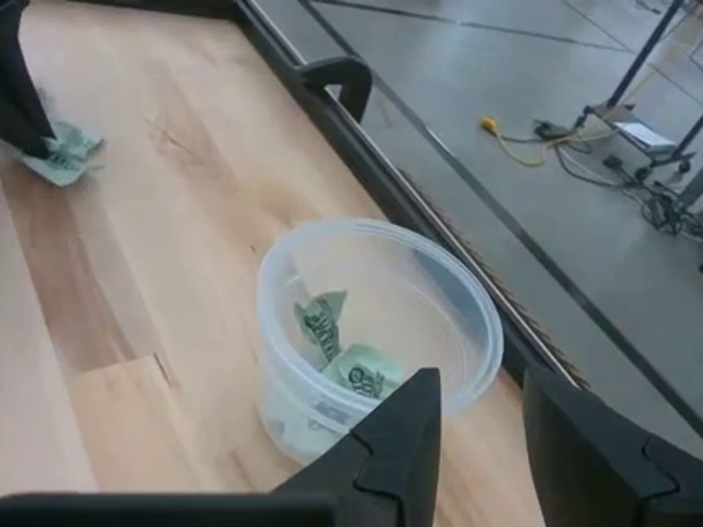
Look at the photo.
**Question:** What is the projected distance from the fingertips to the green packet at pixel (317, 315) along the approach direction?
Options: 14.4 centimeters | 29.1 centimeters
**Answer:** 14.4 centimeters

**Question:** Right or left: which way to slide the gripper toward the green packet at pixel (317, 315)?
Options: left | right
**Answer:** left

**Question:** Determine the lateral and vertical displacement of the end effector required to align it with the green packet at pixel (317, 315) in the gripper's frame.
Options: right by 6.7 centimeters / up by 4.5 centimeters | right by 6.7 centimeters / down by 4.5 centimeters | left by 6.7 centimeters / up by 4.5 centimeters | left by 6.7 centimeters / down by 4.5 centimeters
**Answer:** left by 6.7 centimeters / down by 4.5 centimeters

